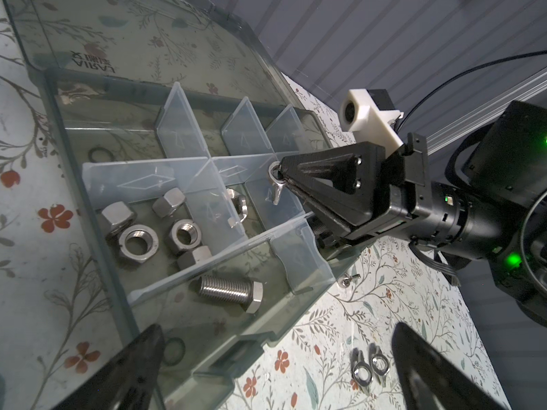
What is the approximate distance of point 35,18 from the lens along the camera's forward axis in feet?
0.602

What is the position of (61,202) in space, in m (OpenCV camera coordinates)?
(-0.135, -0.001, 0.149)

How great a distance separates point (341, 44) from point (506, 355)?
0.772m

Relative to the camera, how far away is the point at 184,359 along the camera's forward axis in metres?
0.157

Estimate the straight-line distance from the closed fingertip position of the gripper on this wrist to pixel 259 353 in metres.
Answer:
0.064

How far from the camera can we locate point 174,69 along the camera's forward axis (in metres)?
0.260

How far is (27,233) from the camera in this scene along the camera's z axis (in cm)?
13.4

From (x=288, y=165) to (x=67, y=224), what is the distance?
0.151 meters

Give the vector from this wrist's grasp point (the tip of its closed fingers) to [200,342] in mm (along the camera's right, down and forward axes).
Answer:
(-54, 43, 72)

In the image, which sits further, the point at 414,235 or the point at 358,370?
the point at 358,370

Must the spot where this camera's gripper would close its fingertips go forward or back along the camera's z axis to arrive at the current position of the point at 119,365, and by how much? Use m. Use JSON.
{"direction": "back", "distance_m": 0.023}

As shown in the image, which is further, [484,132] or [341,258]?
[341,258]

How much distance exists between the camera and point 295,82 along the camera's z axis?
465mm

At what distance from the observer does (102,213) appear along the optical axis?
0.453 ft

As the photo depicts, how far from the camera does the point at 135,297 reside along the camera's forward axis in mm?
105

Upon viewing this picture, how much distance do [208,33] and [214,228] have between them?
0.294 metres

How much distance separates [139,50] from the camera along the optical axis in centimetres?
23.8

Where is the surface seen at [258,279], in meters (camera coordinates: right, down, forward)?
(-0.014, 0.067, 0.221)

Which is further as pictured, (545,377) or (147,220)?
(545,377)

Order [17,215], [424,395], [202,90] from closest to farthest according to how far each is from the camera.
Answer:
[424,395], [17,215], [202,90]

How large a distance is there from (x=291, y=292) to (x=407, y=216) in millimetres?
134

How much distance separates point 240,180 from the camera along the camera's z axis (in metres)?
0.243

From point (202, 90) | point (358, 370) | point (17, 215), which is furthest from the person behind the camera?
point (202, 90)

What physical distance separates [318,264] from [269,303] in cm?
5.8

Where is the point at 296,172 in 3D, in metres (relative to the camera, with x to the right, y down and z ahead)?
(0.019, -0.024, 0.179)

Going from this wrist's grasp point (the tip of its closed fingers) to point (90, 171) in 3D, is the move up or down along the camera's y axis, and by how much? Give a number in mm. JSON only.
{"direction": "up", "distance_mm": 67}
